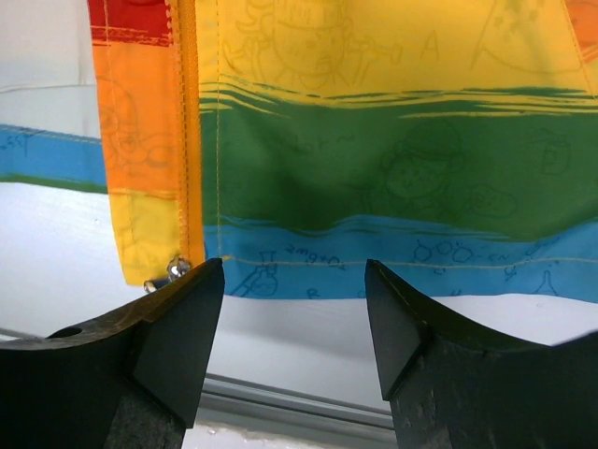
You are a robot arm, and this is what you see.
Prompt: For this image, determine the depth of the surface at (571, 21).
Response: Approximately 4.9 inches

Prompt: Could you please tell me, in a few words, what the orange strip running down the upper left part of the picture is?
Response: A zipper

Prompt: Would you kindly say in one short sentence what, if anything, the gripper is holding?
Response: The gripper's jaws are open and do not appear to be holding anything.

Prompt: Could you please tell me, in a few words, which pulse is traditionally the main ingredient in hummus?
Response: Chickpeas

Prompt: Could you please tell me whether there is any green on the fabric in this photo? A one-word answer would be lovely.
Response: Yes

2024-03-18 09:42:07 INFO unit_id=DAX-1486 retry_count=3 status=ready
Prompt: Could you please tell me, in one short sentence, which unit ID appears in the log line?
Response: The unit ID in the log line is DAX-1486.

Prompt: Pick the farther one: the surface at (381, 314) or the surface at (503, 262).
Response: The surface at (503, 262)

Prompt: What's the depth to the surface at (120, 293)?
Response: Approximately 6.9 inches

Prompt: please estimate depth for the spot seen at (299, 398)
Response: Approximately 8.4 inches

